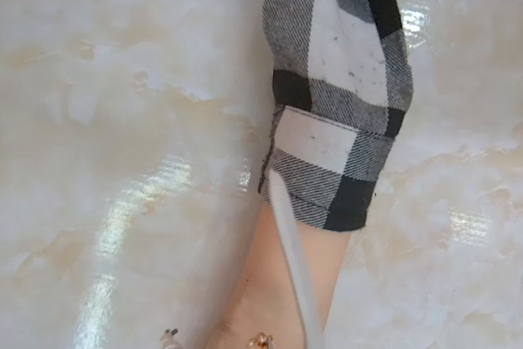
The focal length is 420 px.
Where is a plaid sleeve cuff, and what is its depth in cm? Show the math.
Pixel: (334, 26)
Endpoints: (263, 25), (401, 27)
Apparent size = √((401 − 263)² + (27 − 25)²) = 138 px
True size ≈ 5.8 cm
Distance = focal length × true size ÷ apparent size = 420 × 5.8 ÷ 138 = 17.7 cm
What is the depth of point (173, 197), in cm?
21.8
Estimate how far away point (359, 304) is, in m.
0.24
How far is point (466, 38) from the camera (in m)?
0.24
